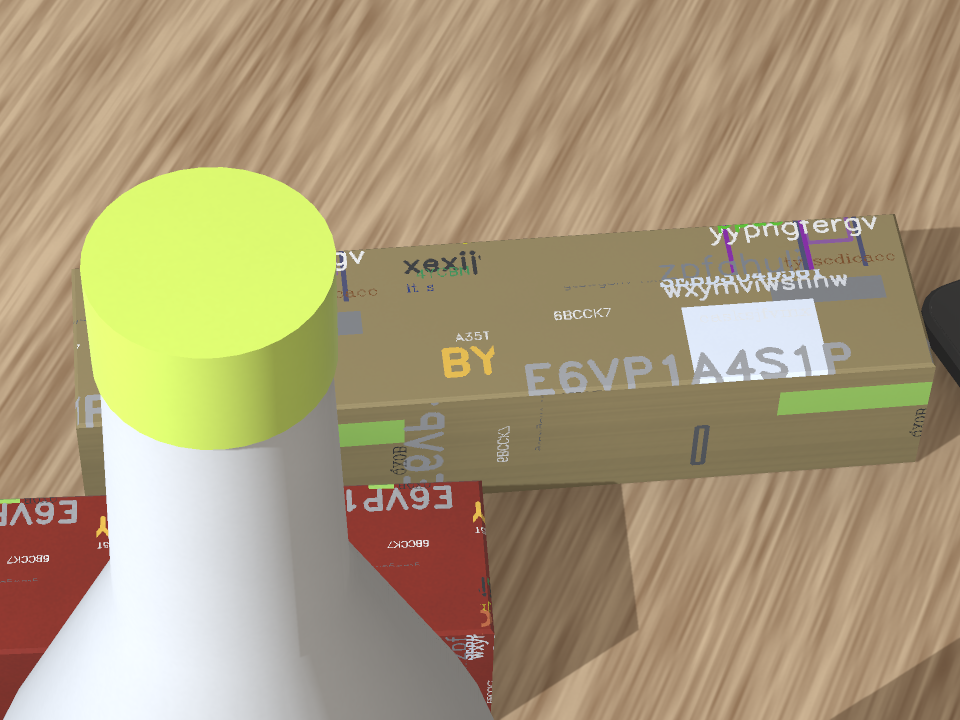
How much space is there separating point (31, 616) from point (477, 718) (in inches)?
8.71

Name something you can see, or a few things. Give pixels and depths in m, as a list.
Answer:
- box (615, 357): 0.685 m

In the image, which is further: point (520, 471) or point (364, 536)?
point (520, 471)

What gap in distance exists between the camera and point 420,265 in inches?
27.61

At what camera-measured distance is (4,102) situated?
2.573 feet

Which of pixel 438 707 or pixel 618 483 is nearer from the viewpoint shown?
pixel 438 707

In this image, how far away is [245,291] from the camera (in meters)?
0.347

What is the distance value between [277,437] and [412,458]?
13.17 inches

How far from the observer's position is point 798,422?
69.7cm

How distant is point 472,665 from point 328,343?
30.0 centimetres

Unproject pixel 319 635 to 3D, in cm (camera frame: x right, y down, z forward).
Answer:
(-2.1, 3.6, 39.2)

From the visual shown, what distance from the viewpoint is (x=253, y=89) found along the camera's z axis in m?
0.789

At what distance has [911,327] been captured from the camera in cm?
69.2

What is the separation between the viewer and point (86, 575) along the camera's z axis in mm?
643

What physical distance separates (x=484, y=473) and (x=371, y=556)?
0.192ft

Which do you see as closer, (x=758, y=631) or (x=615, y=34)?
(x=758, y=631)

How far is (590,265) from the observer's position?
0.702 m

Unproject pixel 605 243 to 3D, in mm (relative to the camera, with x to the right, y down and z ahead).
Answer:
(30, -28, 707)
